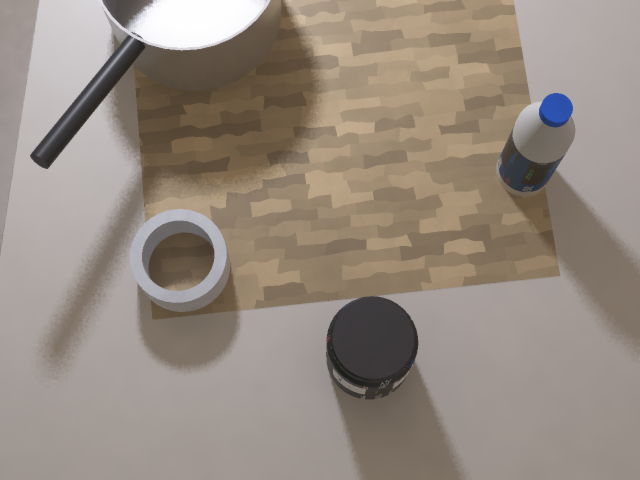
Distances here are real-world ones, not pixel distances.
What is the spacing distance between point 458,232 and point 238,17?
0.354 metres

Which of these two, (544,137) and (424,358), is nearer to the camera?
(544,137)

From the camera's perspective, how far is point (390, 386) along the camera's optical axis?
1.108m

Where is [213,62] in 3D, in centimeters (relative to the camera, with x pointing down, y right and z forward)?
(-19.0, -11.4, 120.4)

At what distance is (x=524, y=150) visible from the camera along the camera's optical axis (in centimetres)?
112.2

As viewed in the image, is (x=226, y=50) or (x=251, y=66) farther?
(x=251, y=66)

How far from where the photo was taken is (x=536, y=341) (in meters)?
1.199

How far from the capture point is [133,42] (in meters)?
1.164

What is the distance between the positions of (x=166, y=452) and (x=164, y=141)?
1.124 feet

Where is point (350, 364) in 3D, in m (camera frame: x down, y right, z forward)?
(0.118, 0.029, 1.071)

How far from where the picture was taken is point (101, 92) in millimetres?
1140

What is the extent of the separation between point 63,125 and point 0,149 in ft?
3.284

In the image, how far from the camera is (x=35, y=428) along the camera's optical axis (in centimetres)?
117.6

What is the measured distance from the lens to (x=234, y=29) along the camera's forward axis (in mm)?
1289

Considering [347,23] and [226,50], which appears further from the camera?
[347,23]

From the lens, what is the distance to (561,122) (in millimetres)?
1064

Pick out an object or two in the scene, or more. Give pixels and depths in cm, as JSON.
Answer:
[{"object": "jar", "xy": [371, 347], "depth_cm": 107.5}]

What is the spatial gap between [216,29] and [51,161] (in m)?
0.284
